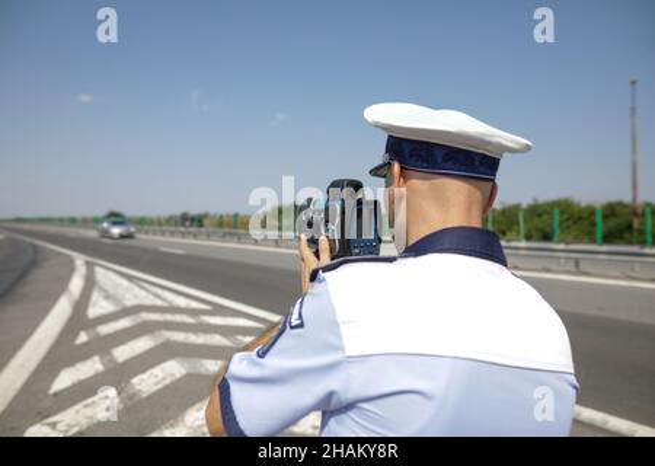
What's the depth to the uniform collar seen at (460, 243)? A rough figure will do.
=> I'd estimate 98 cm.
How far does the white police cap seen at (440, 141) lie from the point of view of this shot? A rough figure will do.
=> That's 101 cm.
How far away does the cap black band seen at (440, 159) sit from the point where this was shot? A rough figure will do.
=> The depth is 101 cm.
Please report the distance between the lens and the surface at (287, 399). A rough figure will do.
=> I'd say 97 cm.
